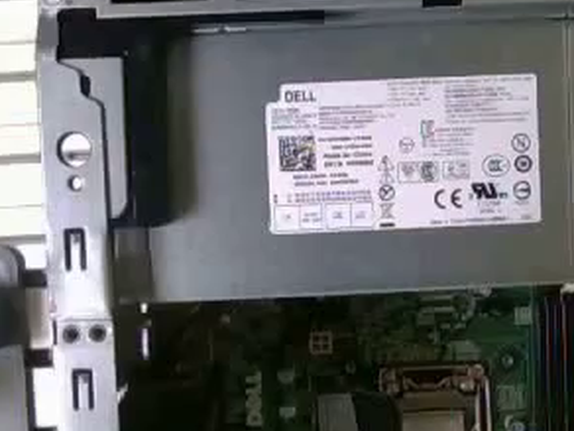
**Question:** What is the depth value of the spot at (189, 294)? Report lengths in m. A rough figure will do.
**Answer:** 0.22 meters.

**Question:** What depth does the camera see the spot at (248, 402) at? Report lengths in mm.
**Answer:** 372 millimeters.

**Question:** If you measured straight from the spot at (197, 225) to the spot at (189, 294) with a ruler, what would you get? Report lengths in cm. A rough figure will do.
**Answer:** 2 centimeters.

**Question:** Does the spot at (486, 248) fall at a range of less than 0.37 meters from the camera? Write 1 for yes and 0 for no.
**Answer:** 1

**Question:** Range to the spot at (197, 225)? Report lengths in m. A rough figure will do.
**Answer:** 0.22 meters.

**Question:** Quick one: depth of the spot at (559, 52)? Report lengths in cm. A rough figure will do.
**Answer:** 22 centimeters.

